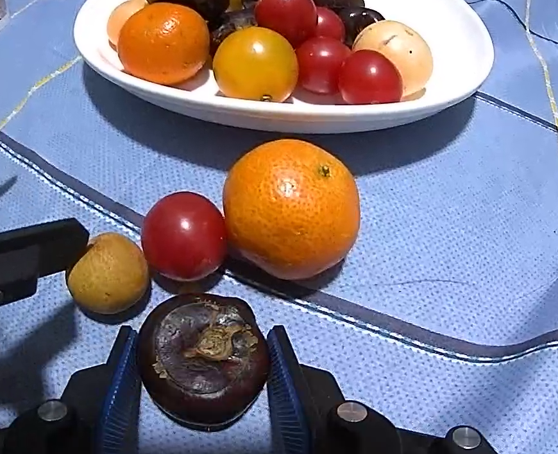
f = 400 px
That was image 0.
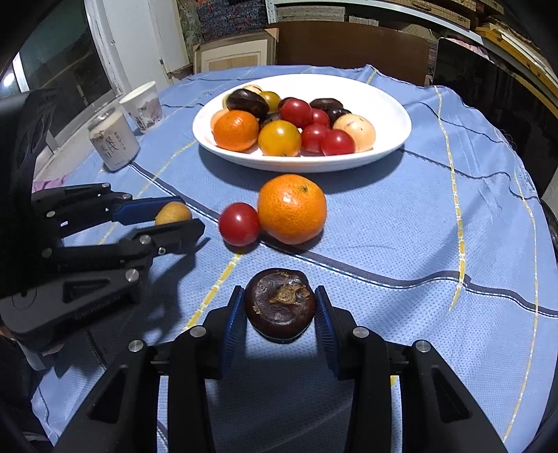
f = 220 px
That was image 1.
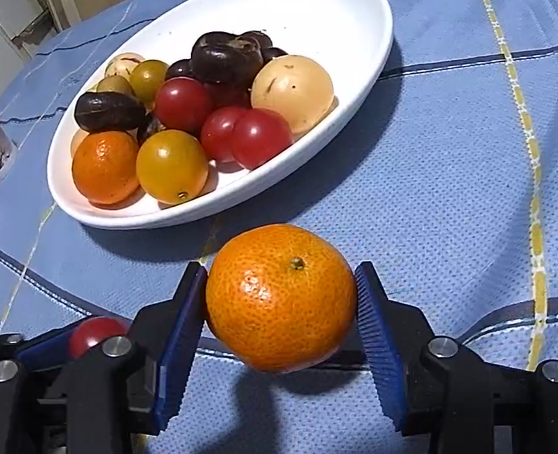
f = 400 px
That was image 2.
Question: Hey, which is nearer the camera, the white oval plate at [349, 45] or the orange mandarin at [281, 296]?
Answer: Of the white oval plate at [349, 45] and the orange mandarin at [281, 296], the one in front from the camera's view is the orange mandarin.

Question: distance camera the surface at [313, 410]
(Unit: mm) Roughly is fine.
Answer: Along the camera's viewing axis, the surface at [313, 410] is 139 mm out.

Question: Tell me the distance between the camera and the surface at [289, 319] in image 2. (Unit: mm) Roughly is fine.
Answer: The surface at [289, 319] in image 2 has a depth from the camera of 103 mm.

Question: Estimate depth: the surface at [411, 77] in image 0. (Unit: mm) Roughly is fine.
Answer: The camera is separated from the surface at [411, 77] in image 0 by 172 mm.

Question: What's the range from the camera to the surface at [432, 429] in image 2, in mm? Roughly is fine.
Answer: The z-distance from the camera to the surface at [432, 429] in image 2 is 68 mm.

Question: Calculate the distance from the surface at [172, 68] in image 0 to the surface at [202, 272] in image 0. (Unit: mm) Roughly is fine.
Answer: distance from the surface at [172, 68] in image 0 to the surface at [202, 272] in image 0 is roughly 103 mm

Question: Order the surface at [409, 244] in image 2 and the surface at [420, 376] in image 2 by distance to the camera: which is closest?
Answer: Depth-wise, of the surface at [409, 244] in image 2 and the surface at [420, 376] in image 2, the nearer is the surface at [420, 376] in image 2.

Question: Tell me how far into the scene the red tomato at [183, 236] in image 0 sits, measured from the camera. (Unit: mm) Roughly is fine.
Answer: The red tomato at [183, 236] in image 0 appears at a camera distance of 121 mm.

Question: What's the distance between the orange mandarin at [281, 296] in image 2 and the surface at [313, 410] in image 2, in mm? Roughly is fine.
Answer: The estimated distance from the surface at [313, 410] in image 2 to the orange mandarin at [281, 296] in image 2 is 64 mm.

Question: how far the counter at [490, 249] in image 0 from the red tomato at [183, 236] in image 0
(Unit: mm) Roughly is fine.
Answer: In the real scene, the counter at [490, 249] in image 0 and the red tomato at [183, 236] in image 0 are separated by 128 mm, point to point.

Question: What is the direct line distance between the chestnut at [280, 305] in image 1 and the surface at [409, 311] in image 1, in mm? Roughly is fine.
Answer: Straight-line distance, the chestnut at [280, 305] in image 1 to the surface at [409, 311] in image 1: 77 mm.

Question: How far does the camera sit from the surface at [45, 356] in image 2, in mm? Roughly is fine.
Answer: The image puts the surface at [45, 356] in image 2 at a depth of 148 mm.

